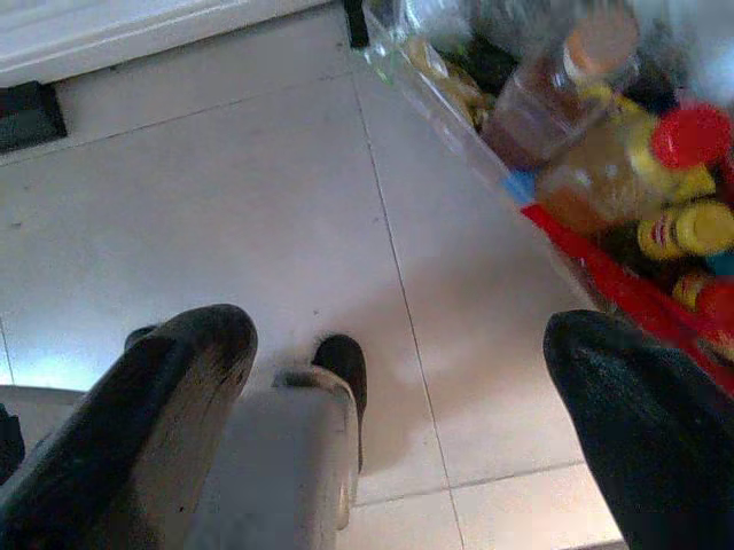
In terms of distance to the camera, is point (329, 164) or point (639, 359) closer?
point (639, 359)

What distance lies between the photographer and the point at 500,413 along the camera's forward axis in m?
0.607

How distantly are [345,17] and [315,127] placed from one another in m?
0.145

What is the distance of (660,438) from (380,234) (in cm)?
56.0

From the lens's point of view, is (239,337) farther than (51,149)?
No

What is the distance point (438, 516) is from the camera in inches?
24.43

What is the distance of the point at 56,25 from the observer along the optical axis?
1.947ft

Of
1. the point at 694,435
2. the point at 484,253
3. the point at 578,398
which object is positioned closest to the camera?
the point at 694,435

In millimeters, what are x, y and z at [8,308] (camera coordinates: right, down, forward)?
(-511, 56, 659)

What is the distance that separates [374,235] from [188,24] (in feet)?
1.204

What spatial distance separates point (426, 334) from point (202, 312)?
1.777 feet

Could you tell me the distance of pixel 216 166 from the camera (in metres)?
0.631

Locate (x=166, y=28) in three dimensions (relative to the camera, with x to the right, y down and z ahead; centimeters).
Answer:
(-26.2, -31.6, 60.4)

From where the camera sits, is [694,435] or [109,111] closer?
[694,435]

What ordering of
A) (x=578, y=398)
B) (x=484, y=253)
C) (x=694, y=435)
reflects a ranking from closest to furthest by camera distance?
(x=694, y=435) → (x=578, y=398) → (x=484, y=253)

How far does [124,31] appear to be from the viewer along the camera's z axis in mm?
602

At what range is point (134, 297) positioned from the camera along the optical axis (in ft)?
2.103

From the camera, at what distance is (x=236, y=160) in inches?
24.76

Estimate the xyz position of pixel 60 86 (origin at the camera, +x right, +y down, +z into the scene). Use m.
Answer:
(-0.413, -0.246, 0.623)

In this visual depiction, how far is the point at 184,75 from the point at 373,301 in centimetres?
39.4

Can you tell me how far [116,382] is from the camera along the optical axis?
0.220 ft

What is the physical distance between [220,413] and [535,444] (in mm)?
604

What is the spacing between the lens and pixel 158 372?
0.225 ft
